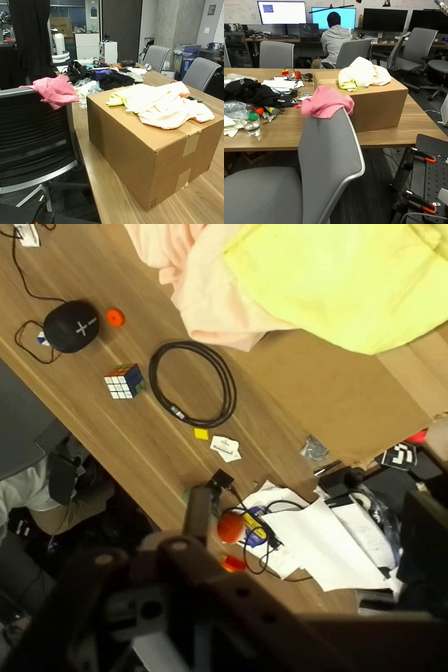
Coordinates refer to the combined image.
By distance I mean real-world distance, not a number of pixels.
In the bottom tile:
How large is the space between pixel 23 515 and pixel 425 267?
2421 millimetres

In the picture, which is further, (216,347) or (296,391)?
(216,347)

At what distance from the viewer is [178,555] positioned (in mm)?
115

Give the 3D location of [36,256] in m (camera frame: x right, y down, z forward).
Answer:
(-0.398, -0.406, 0.971)

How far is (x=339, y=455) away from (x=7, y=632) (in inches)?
103.26

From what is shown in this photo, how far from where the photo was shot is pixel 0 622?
8.232 ft

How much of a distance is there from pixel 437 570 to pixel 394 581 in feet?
3.208

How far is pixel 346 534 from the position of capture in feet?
3.435

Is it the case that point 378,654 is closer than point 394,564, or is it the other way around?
point 378,654

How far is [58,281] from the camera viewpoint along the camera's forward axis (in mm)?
986

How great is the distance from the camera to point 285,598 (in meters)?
1.392

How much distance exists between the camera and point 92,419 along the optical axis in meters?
1.231

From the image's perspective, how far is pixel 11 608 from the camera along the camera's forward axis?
2498 mm

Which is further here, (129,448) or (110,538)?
(110,538)

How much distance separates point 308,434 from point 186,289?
56.4cm

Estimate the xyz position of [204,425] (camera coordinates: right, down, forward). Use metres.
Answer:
(-0.046, -0.053, 1.067)

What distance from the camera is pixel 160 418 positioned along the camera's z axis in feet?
3.693
